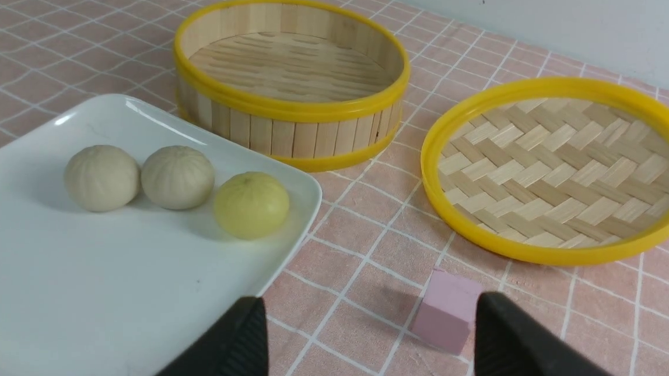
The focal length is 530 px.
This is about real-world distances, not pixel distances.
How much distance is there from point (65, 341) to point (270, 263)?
0.433 feet

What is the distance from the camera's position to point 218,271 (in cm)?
36.6

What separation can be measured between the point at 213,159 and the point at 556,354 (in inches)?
15.53

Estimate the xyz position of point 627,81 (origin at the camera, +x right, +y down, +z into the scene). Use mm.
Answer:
(389, -142, 696)

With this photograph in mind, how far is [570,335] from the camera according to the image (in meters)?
0.36

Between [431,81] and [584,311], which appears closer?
[584,311]

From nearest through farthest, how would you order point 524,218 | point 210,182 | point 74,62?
point 210,182 < point 524,218 < point 74,62

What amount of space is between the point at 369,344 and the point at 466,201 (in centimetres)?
17.2

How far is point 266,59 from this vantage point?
22.28 inches

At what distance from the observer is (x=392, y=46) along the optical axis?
0.55 m

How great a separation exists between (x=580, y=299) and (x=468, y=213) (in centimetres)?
10.8

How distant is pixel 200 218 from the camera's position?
0.40 metres

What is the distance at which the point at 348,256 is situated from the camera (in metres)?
0.40

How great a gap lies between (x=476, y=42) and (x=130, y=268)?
1.839 ft

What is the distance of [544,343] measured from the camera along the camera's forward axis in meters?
0.09

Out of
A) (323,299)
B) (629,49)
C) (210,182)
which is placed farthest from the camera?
(629,49)

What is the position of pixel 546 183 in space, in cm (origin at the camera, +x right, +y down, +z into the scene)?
(18.7, -0.4, 46.3)

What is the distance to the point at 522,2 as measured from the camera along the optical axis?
73.5 cm

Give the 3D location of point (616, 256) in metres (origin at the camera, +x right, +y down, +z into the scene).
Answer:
(0.202, 0.049, 0.375)

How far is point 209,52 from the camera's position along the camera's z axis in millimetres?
554

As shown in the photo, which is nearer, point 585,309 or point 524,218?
point 585,309

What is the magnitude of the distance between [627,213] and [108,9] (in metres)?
0.62

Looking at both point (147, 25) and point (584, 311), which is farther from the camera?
point (147, 25)
